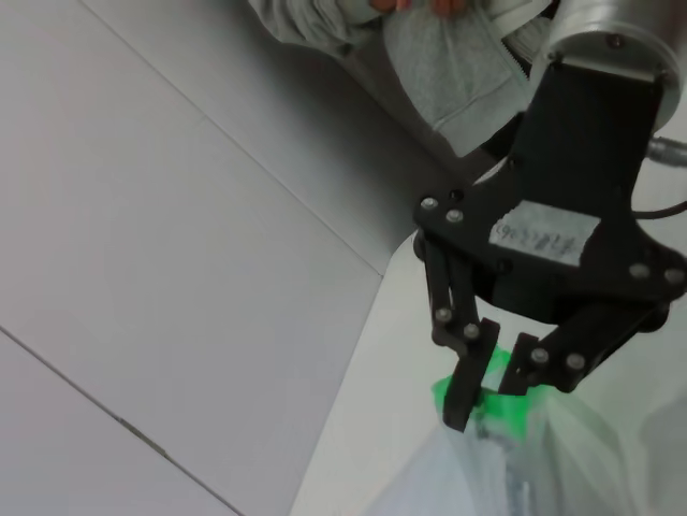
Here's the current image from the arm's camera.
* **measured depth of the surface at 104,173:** 0.62 meters
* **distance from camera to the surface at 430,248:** 0.25 meters
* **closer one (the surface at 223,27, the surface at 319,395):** the surface at 319,395
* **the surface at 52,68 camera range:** 0.64 meters
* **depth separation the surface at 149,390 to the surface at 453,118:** 0.26 meters
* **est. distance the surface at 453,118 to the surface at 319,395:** 0.37 meters
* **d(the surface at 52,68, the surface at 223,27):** 0.31 meters
